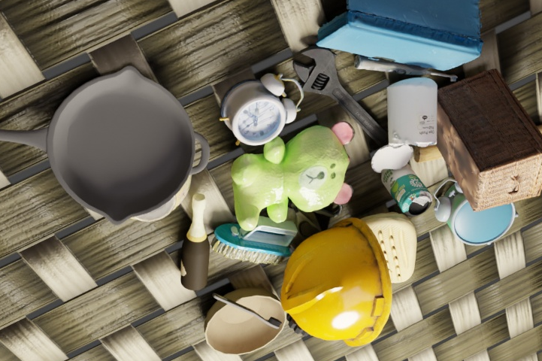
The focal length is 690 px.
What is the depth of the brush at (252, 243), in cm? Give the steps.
Opposite edges: (214, 232), (292, 243)
Real size across the line of sight ≈ 13.0 cm
Size in pixels = √((292 - 214)² + (243 - 232)²) = 79 px
Distance = focal length · real size / size in pixels = 690 · 13.0 / 79 = 113.5 cm
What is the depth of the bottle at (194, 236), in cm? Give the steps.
Opposite edges: (200, 193), (192, 290)
Real size across the line of sight ≈ 15.7 cm
Size in pixels = √((200 - 192)² + (290 - 193)²) = 97 px
Distance = focal length · real size / size in pixels = 690 · 15.7 / 97 = 111.7 cm
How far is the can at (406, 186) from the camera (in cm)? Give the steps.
Opposite edges: (389, 169), (419, 214)
Real size across the line of sight ≈ 9.1 cm
Size in pixels = √((419 - 389)² + (214 - 169)²) = 54 px
Distance = focal length · real size / size in pixels = 690 · 9.1 / 54 = 116.3 cm
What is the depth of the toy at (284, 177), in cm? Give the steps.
Opposite edges: (233, 192), (349, 159)
Real size across the line of sight ≈ 18.6 cm
Size in pixels = √((349 - 233)² + (192 - 159)²) = 121 px
Distance = focal length · real size / size in pixels = 690 · 18.6 / 121 = 106.1 cm
